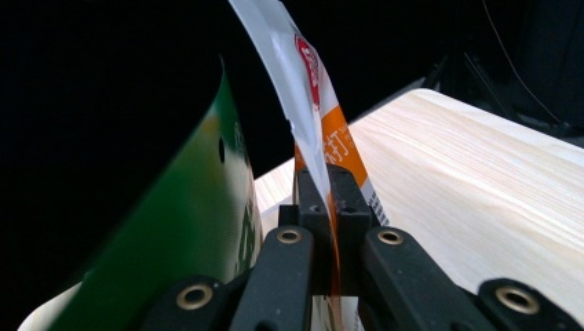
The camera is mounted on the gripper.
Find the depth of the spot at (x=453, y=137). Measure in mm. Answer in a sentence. That's 349 millimeters.
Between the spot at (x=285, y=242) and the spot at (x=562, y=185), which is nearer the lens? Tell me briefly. the spot at (x=285, y=242)
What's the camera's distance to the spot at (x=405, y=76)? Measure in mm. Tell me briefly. Roughly 1171 millimeters.
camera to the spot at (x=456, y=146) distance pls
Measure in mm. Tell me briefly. Roughly 336 millimeters.
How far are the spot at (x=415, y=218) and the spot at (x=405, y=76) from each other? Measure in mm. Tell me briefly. 1022 millimeters
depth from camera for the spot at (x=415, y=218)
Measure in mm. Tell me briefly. Somewhere near 289 millimeters.
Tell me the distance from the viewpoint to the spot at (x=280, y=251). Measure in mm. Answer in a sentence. That's 65 millimeters.
